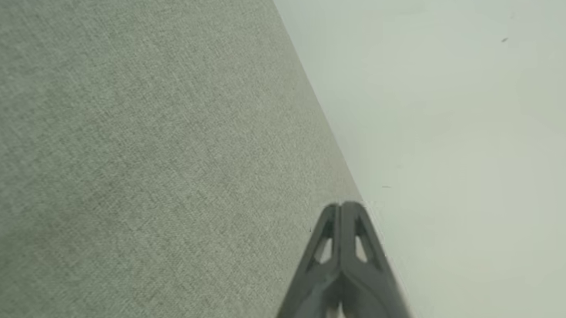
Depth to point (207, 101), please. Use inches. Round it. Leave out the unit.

9

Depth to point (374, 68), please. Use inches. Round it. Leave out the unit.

23

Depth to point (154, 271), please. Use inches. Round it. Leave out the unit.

7

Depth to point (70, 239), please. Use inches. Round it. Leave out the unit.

6

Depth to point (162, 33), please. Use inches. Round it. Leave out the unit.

9

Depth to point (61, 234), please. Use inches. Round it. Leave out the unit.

6

